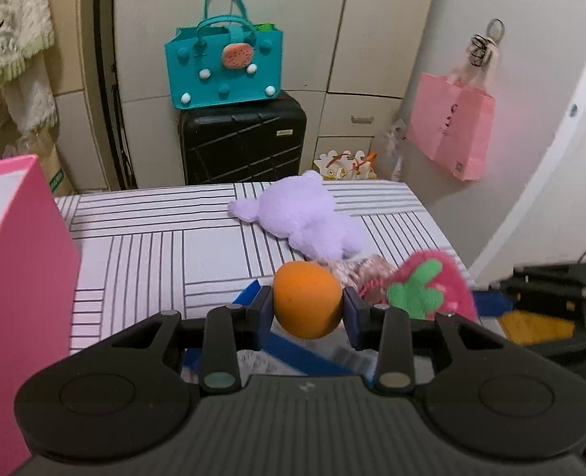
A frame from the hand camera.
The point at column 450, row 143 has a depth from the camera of 76 centimeters.
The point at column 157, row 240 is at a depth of 25 centimeters.
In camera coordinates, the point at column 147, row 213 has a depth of 27 centimeters.
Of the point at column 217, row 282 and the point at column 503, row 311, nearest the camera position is the point at column 503, row 311.
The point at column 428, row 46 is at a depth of 86 centimeters.
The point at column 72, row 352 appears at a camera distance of 17 centimeters.
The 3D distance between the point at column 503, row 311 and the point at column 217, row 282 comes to 21 centimeters.
